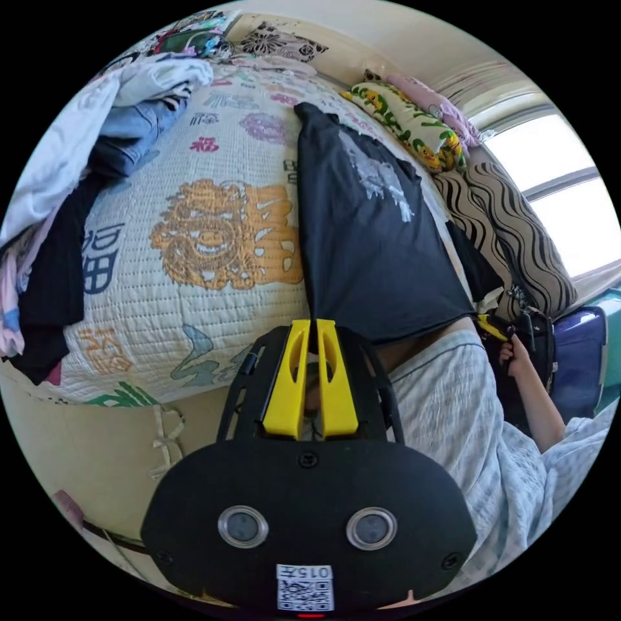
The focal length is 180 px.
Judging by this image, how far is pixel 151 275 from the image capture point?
13.2cm

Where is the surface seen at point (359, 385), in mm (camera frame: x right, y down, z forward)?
(21, 30, 77)

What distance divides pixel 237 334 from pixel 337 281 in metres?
0.14

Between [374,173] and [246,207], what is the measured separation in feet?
1.23

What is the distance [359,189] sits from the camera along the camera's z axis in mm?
309

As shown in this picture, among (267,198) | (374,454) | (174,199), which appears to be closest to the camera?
(374,454)

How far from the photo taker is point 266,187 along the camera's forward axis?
220 mm

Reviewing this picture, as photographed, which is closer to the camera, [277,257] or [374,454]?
[374,454]

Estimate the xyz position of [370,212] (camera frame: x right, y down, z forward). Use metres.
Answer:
(0.110, -0.201, 0.307)

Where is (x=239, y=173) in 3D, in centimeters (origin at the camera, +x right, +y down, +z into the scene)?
(-10.8, -20.9, 20.3)

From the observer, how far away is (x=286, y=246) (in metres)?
0.21

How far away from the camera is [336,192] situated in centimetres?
27.2

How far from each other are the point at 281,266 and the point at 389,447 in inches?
7.74

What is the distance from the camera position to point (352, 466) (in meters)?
0.04

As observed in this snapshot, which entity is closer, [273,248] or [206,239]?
[206,239]

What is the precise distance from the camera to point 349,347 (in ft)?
0.32

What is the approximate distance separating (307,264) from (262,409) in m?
0.18

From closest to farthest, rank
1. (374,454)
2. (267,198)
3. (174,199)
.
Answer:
(374,454), (174,199), (267,198)

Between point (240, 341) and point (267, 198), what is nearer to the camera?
point (240, 341)

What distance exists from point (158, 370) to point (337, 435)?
7.80 inches

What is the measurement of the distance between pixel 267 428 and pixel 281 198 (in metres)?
0.27

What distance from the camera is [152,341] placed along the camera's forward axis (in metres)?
0.13

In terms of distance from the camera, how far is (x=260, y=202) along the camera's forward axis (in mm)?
211
